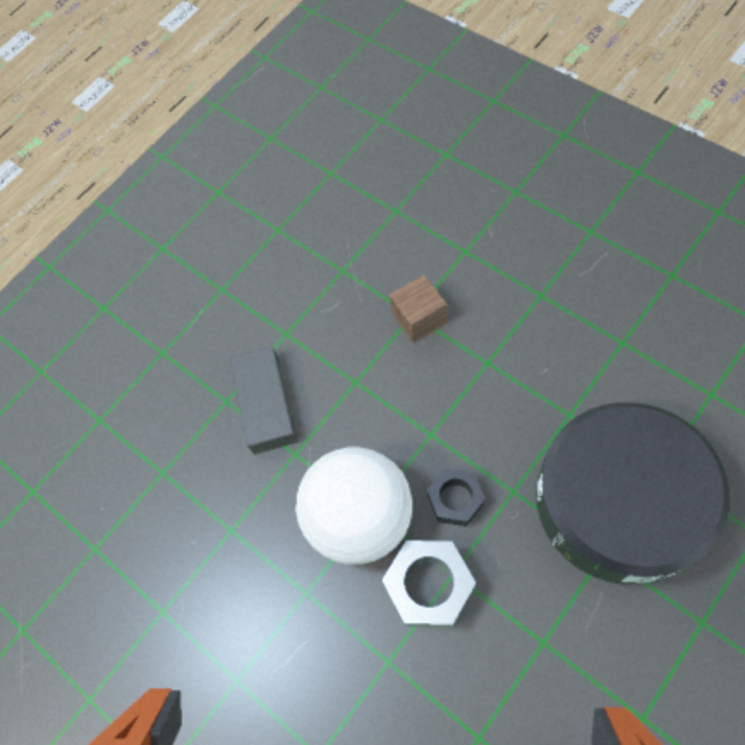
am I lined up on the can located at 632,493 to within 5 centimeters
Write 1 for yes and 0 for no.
0
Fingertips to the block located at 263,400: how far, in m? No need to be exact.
The gap is 0.25 meters.
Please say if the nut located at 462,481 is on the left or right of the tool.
Right, I think.
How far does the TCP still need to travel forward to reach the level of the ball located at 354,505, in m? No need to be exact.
That'd be 0.17 meters.
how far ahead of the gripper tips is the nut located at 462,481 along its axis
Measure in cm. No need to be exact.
21 centimeters more.
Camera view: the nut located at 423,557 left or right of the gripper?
Right, judging by the image.
